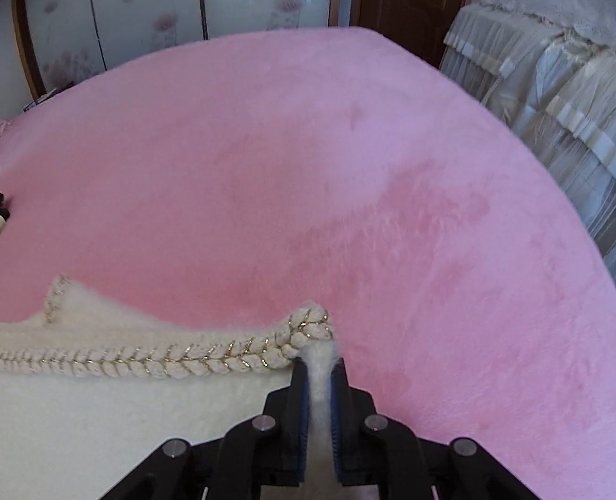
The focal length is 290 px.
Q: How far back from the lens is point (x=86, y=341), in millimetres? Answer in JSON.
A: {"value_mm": 118}
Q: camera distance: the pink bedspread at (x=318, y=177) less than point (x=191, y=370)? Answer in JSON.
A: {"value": false}
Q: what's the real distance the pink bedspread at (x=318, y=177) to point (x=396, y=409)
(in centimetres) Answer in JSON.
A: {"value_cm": 16.5}
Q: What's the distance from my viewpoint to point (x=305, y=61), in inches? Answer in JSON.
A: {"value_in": 18.0}
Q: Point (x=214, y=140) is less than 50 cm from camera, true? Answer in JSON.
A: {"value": true}
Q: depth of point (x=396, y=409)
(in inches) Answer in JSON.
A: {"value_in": 4.4}
